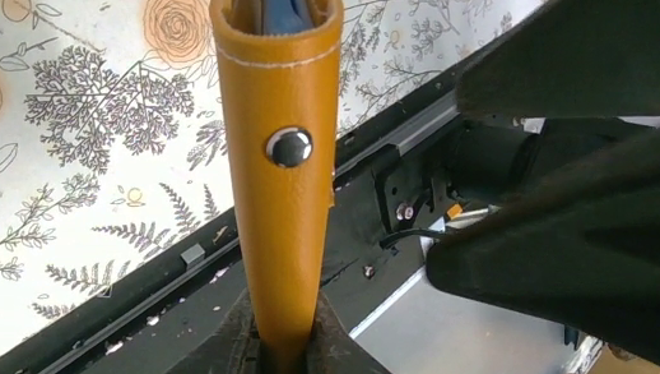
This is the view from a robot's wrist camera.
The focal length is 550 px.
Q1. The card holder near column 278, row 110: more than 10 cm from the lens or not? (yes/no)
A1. no

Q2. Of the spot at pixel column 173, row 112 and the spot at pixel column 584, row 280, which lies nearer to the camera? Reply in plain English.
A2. Pretty sure it's the spot at pixel column 584, row 280.

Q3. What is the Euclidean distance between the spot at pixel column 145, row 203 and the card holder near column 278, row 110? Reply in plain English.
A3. approx 23.5 cm

